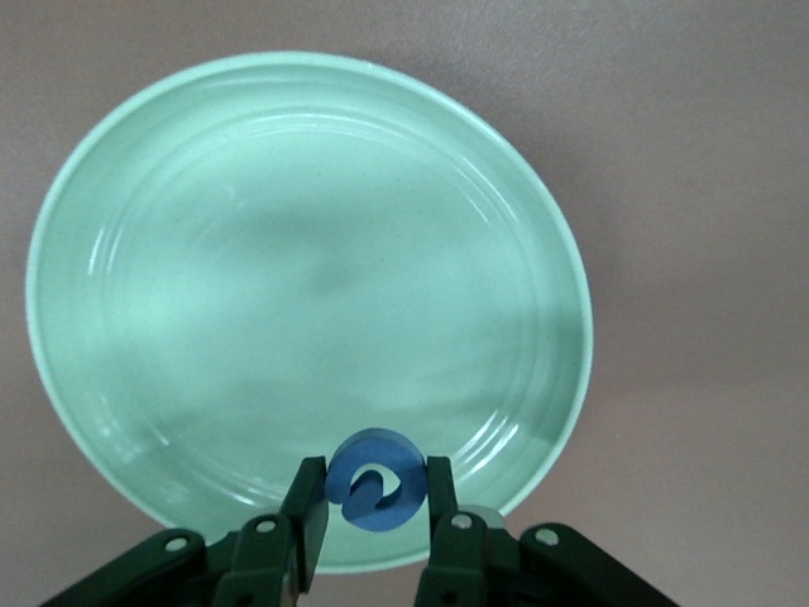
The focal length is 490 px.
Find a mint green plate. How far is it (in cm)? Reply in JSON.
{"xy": [293, 253], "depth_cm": 18.3}
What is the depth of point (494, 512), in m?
0.138
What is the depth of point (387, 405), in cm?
20.3
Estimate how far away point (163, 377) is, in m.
0.201
